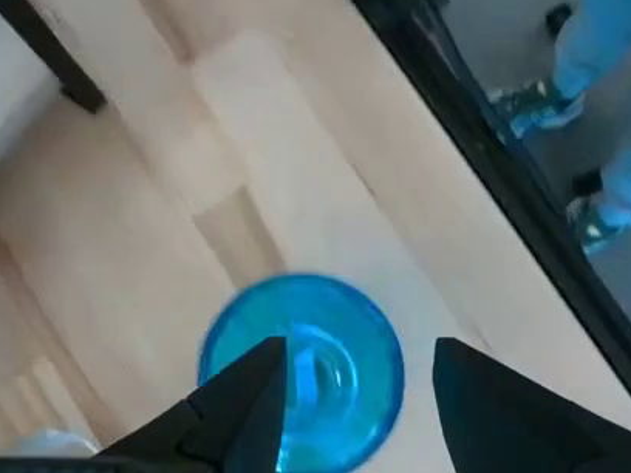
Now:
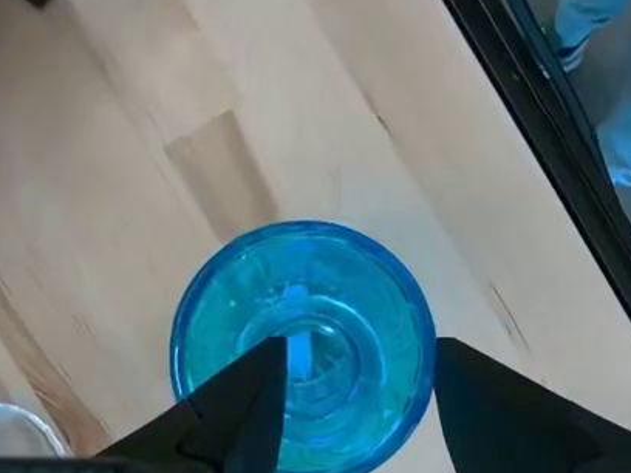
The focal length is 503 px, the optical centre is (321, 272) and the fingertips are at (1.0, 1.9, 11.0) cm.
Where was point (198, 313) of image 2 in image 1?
[218, 348]
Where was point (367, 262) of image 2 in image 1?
[348, 305]
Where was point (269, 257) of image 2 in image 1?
[276, 301]
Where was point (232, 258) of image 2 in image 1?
[245, 302]
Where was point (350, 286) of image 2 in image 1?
[335, 324]
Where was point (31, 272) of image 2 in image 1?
[87, 325]
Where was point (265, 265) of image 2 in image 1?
[272, 307]
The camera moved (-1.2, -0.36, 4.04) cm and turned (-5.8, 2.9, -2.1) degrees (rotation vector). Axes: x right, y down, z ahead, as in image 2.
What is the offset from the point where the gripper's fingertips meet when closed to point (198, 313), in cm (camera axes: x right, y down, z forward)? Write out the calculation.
Match in image 1: (218, 348)
Lens distortion: small
Corrected for the turn = (218, 348) rotated by (5.8, -2.9, 2.1) degrees = (190, 293)
Disparity in y = 293 - 313 = -20 px
Pixels from centre = 293 - 272 = 21 px
Depth = (focal length * move down - pixels from centre * move ahead) / disparity = (503 * (-0.36) - 21 * 4.04) / (-20) = (-181.08 - 84.84) / (-20) = -265.92 / (-20) = 13.3 cm
Right of the camera = (x - centre x) * depth / focal length = (198 - 321) * 13.3 / 503 = -3.3 cm
Down from the camera = (y - centre y) * depth / focal length = (313 - 272) * 13.3 / 503 = 1.1 cm
From the fingertips = (right, down, depth) - fingertips = (-3.3, 1.1, 13.3) - (1.0, 1.9, 11.0) = (-4.3, -0.8, 2.3) cm
Would closing now pinch that exact spot? no
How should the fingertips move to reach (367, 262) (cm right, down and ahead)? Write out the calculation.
Match in image 1: (348, 305)
Lens distortion: small
Corrected for the turn = (348, 305) rotated by (5.8, -2.9, 2.1) degrees = (322, 255)
Disparity in x = 322 - 367 = -45 px
Pixels from centre = 322 - 321 = 1 px
Depth = (focal length * move right - pixels from centre * move ahead) / disparity = (503 * (-1.2) - 1 * 4.04) / (-45) = (-603.6 - 4.04) / (-45) = -607.64 / (-45) = 13.5 cm
Right of the camera = (x - centre x) * depth / focal length = (367 - 321) * 13.5 / 503 = 1.2 cm
Down from the camera = (y - centre y) * depth / focal length = (262 - 272) * 13.5 / 503 = -0.3 cm
From the fingertips = (right, down, depth) - fingertips = (1.2, -0.3, 13.5) - (1.0, 1.9, 11.0) = (0.2, -2.2, 2.5) cm
Would closing now pinch that exact spot? no
